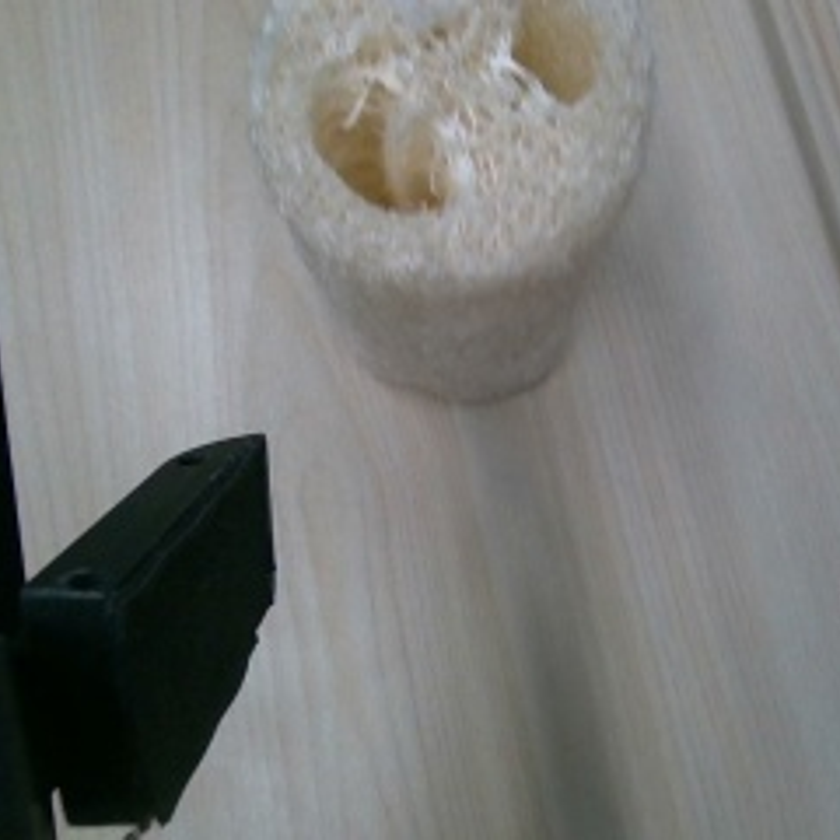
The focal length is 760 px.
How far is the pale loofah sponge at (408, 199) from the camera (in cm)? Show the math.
Actual span ~ 5.2 cm
Edges: (274, 199), (624, 199)
Span in the image = 624 - 274 = 350 px
Distance = focal length * actual span / span in the image = 760 * 5.2 / 350 = 11.3 cm
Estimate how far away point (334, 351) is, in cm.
18.7
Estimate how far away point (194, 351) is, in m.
0.188
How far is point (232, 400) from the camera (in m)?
0.186
